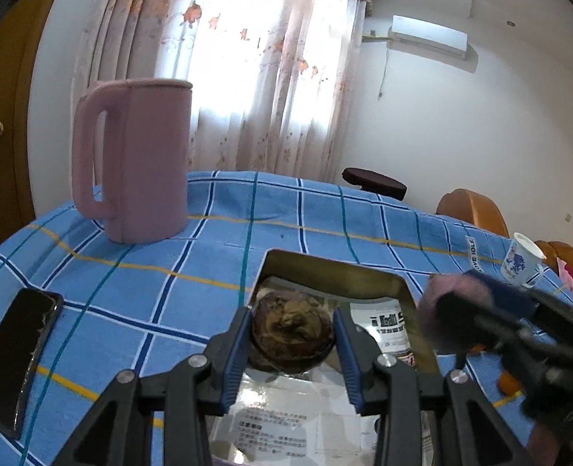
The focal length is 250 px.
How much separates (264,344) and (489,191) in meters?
2.78

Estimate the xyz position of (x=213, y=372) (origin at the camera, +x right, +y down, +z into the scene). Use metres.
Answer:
(-0.024, 0.045, 0.069)

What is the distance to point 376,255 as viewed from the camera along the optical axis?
1.194 feet

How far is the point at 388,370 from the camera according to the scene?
65 millimetres

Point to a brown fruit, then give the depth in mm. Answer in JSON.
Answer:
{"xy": [291, 337], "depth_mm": 97}

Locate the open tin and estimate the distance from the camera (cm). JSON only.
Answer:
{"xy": [336, 272], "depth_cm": 24.7}

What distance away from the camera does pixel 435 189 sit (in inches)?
85.63

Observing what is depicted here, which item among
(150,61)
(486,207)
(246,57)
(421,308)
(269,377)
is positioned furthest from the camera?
(486,207)

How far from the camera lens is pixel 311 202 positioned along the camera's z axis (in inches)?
16.46

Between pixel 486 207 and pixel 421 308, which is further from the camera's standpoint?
pixel 486 207

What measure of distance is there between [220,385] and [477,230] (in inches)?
23.87

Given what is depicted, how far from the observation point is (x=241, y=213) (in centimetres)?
39.5

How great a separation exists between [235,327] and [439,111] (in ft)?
8.85

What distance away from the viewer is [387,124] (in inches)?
87.68

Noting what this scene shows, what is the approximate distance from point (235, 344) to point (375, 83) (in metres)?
2.76

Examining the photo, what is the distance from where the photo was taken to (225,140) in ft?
3.81

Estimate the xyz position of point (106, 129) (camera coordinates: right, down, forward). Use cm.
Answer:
(-21.5, -12.7, 22.0)

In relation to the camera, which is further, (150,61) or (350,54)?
(350,54)

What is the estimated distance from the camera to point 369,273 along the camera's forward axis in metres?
0.24
